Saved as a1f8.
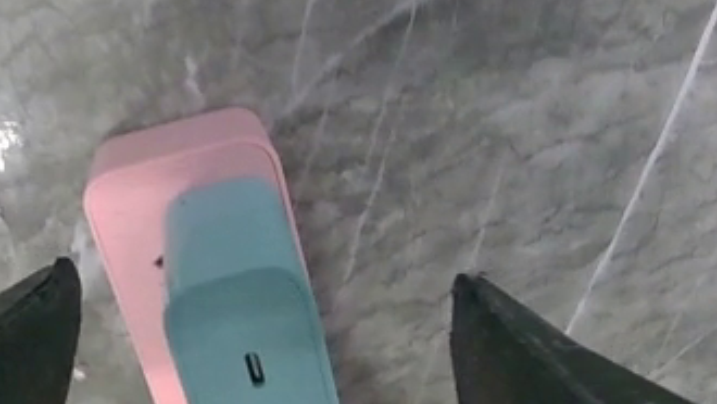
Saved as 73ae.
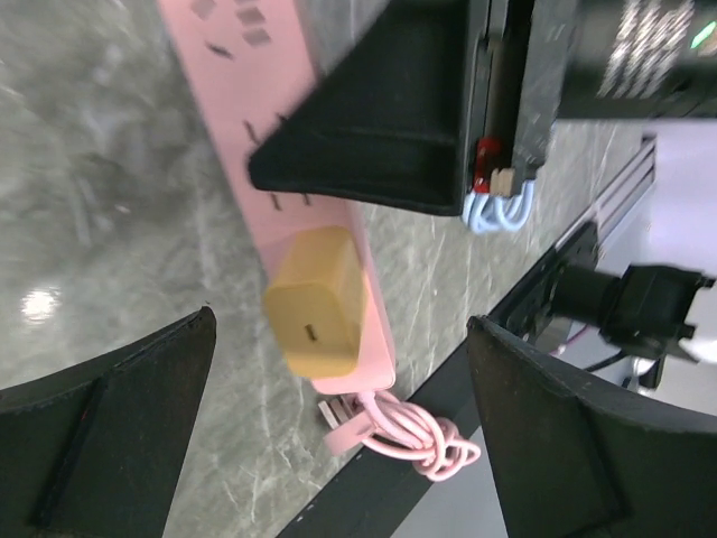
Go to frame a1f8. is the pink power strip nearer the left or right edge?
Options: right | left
left
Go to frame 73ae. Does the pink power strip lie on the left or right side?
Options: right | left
left
